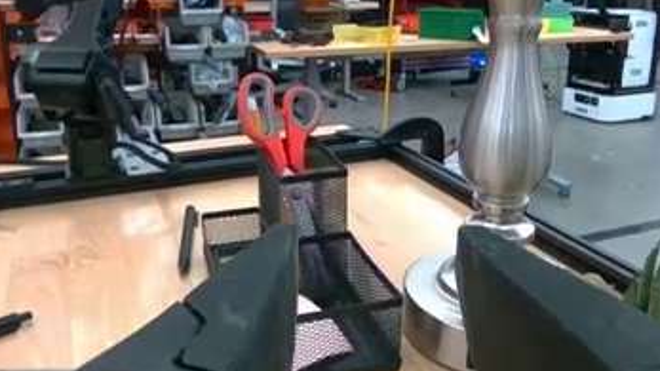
How far is the scissors at (295,147) beyond where the jaws currently end, along the gripper axis in mm? Format: JSON
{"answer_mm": 389}
Tell me the along-axis distance from the gripper's tips to the organizer at (324,273). (Unit: mm) Format: JSON
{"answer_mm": 312}
is the scissors at (295,147) more right than the gripper fingers
Format: JSON
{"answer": false}
Aligning with the organizer at (324,273). Lateral correction? Vertical correction in mm? Format: JSON Count right and down as positive.
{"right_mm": -5, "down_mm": 204}
